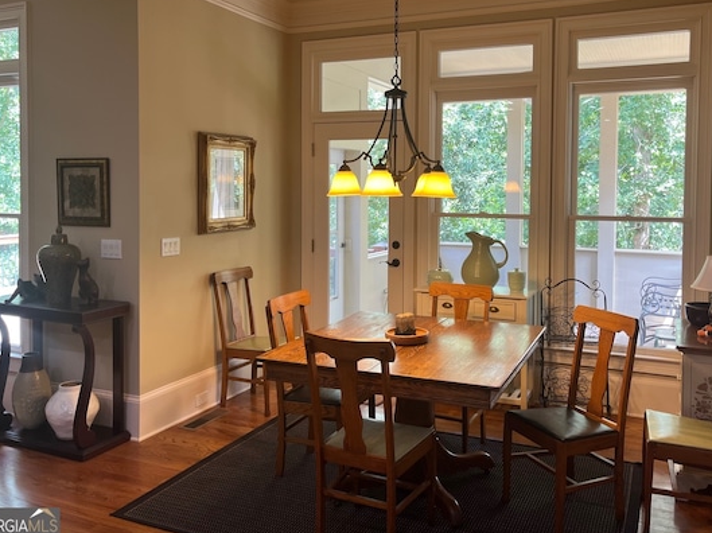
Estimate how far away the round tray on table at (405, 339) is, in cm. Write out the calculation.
Endpoints: (386, 337), (429, 336)
Physical span ≈ 20.9 cm
Span in pixels = √((429 - 386)² + (337 - 336)²) = 43 px
Focal length ≈ 640 px
Distance = focal length · physical span / span in pixels = 640 · 20.9 / 43 = 311.1 cm
